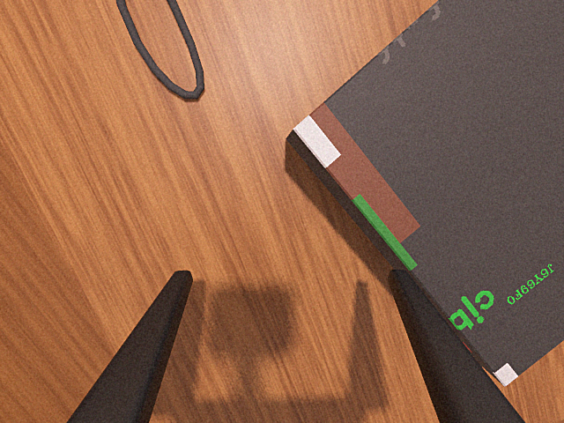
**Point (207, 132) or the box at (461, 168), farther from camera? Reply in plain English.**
As for point (207, 132) and the box at (461, 168), the farther away is point (207, 132).

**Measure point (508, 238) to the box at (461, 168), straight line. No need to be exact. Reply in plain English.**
A string stretched from point (508, 238) to the box at (461, 168) would measure 4 cm.

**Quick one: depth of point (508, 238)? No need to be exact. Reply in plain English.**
In camera coordinates, point (508, 238) has a depth of 13 cm.

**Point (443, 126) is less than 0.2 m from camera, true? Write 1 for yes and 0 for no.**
1

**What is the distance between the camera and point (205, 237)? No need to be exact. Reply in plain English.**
Point (205, 237) appears at a camera distance of 15 cm.

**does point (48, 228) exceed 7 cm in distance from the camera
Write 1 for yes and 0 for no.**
1

